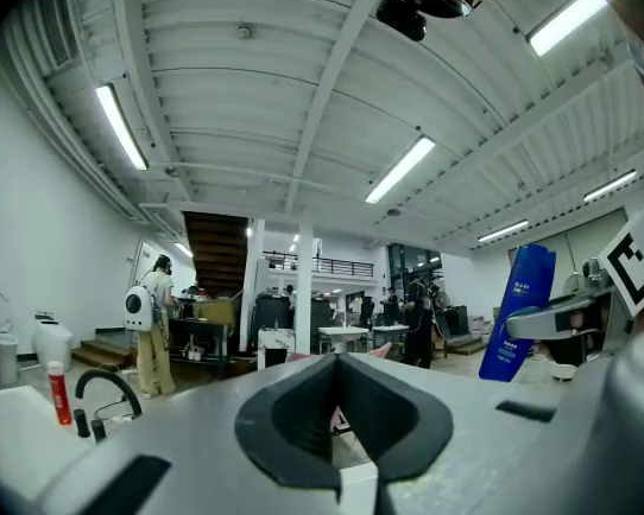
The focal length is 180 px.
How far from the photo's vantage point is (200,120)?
4.984ft

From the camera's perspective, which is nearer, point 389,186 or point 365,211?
point 389,186

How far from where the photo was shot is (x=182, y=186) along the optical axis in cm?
228.0

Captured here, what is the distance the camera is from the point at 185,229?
3175 millimetres

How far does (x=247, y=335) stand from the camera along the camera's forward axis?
268.9 cm

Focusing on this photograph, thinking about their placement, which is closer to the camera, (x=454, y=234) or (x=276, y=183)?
(x=276, y=183)

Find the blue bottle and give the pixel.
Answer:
(528, 279)

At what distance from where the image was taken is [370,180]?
2492mm

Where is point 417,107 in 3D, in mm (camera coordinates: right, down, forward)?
(908, -1494, 1324)

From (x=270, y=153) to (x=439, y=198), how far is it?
8.986 ft

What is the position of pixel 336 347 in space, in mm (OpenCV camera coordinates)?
(262, 1666, 3094)

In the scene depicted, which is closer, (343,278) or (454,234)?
(454,234)

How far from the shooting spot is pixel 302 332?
2.644 metres

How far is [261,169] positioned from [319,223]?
1401 mm

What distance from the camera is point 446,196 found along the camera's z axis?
2.569 meters

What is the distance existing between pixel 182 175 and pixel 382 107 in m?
2.726

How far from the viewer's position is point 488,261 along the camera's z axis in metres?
3.811

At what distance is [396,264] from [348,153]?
403.4cm
